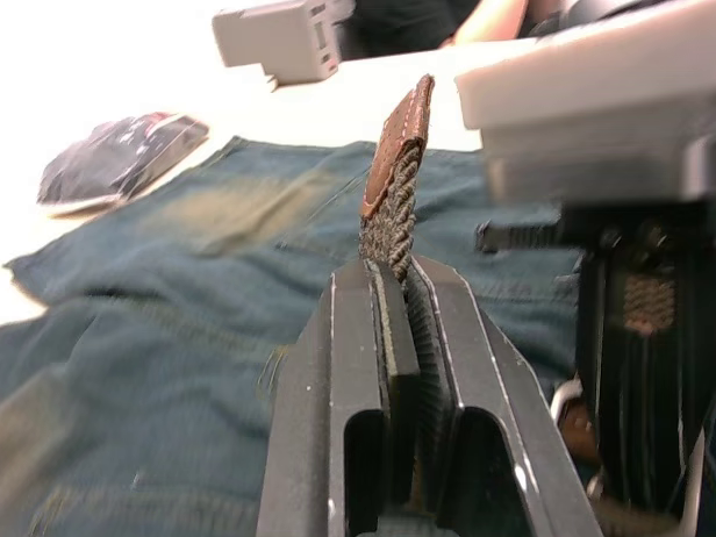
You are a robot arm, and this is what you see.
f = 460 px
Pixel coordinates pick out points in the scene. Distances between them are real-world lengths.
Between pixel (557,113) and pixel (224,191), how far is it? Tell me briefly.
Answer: Around 40.7 cm, point to point.
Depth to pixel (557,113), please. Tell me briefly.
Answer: About 8.8 cm from the camera.
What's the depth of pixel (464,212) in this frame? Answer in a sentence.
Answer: I'd say 32.7 cm.
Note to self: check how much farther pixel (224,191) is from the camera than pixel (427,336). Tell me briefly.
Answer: 38.6 cm, approximately.
